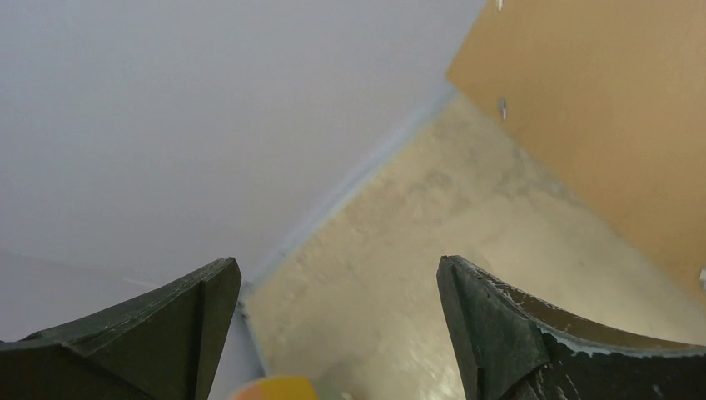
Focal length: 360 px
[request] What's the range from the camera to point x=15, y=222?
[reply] 16.9 inches
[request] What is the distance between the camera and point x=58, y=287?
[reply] 18.5 inches
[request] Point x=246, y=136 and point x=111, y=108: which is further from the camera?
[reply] Point x=246, y=136
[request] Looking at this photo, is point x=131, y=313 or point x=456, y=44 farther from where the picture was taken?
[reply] Point x=456, y=44
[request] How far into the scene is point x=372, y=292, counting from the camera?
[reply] 22.2 inches
